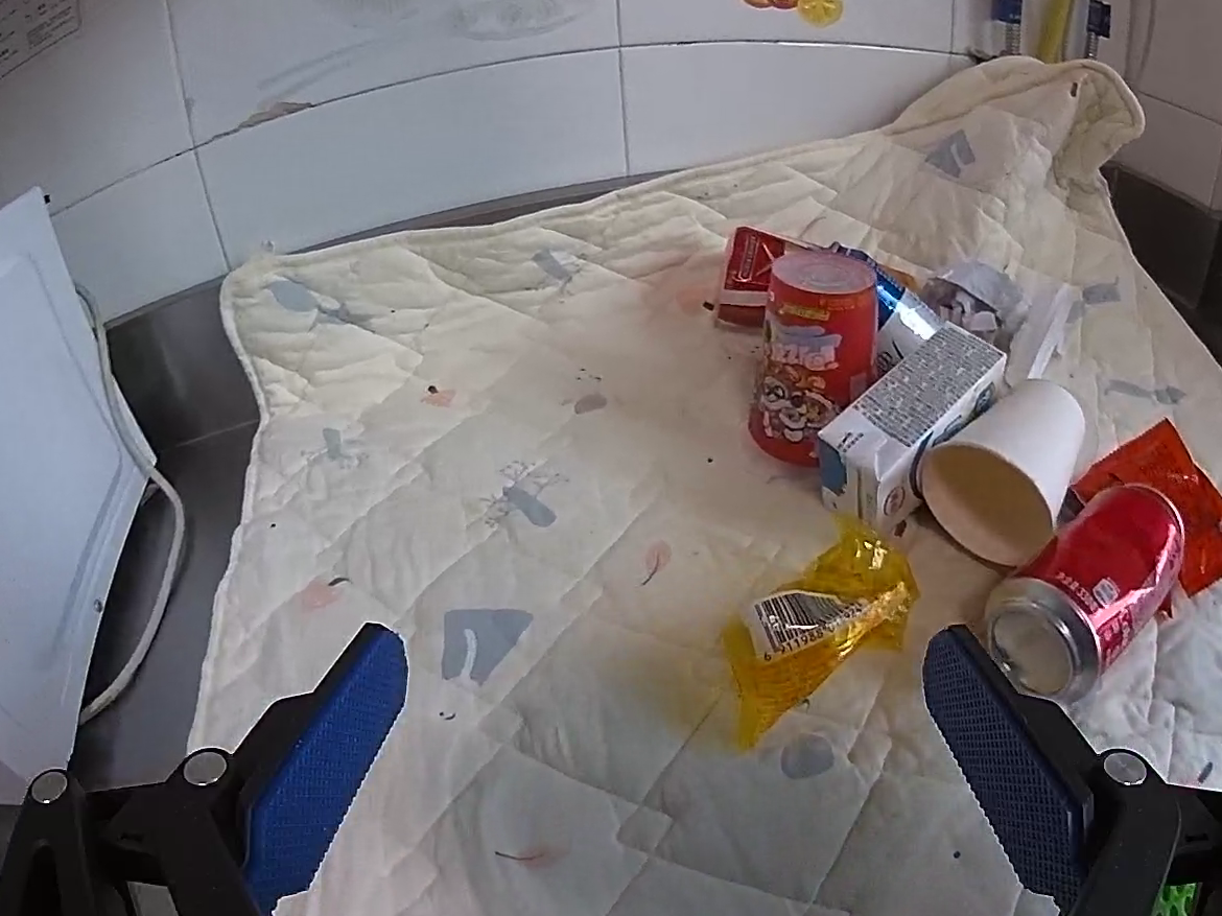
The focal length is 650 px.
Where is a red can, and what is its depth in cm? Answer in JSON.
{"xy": [819, 319], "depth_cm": 30.9}
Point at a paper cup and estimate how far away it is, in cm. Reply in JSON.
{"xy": [993, 484], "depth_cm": 27.6}
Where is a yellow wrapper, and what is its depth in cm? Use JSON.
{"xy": [854, 596], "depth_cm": 24.8}
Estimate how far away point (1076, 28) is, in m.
0.475
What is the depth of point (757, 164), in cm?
47.3
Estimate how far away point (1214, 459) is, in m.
0.353
